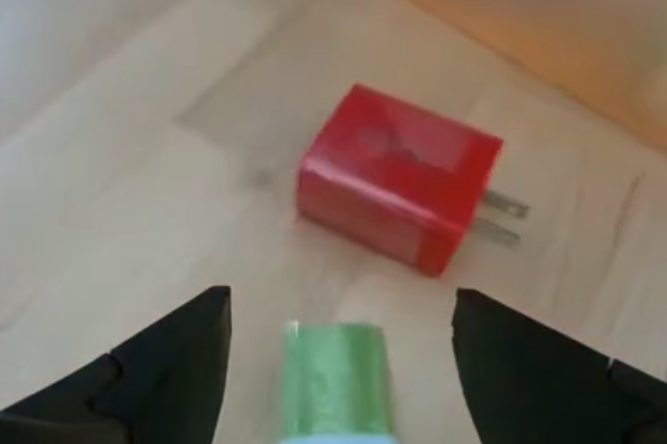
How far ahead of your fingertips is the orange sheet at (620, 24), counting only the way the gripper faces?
11.1 cm
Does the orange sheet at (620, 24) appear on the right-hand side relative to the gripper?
Yep
